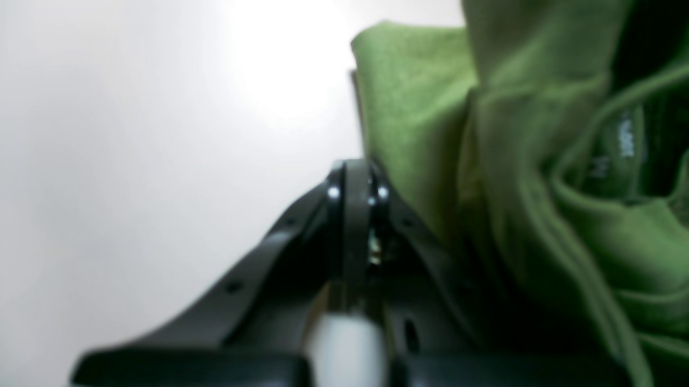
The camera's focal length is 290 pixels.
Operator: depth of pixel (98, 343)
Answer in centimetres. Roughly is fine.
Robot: 10 centimetres
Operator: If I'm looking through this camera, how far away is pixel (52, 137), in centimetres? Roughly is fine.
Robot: 10 centimetres
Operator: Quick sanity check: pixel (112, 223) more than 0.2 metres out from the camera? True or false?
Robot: false
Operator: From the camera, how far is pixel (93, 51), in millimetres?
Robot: 108 millimetres
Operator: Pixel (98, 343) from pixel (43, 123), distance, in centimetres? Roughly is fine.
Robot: 8 centimetres
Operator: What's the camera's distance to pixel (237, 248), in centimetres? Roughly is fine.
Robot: 11 centimetres
